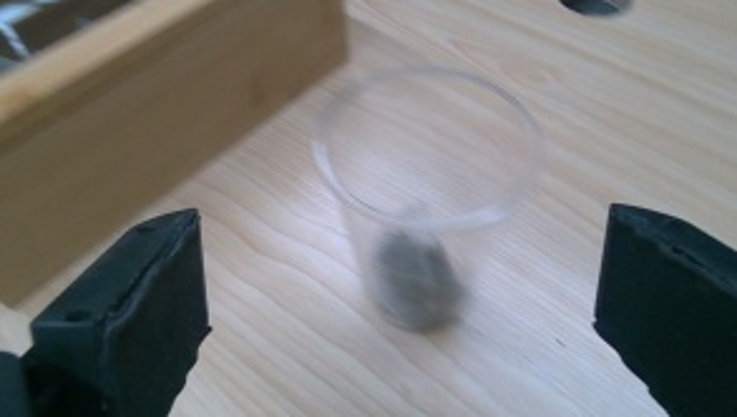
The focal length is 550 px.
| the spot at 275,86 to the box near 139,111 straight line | 8.2 cm |
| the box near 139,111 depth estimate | 24.2 cm |
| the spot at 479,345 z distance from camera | 23.0 cm |
